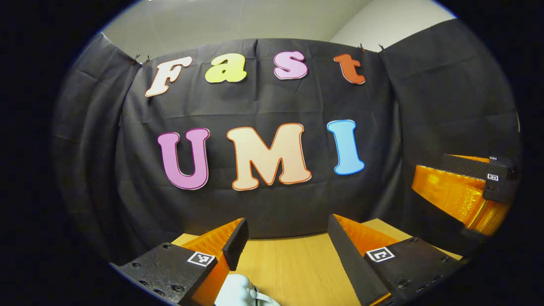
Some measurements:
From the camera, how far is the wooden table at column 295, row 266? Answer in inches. 17.4 inches
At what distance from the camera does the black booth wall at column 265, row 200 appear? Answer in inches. 26.2 inches
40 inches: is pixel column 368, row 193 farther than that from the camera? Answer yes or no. no
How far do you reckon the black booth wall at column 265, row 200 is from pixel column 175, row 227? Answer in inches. 22.0 inches
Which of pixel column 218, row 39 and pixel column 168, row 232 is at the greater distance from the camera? pixel column 218, row 39
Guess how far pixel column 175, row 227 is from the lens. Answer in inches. 26.3 inches
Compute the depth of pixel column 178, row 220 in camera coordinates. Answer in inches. 26.1 inches
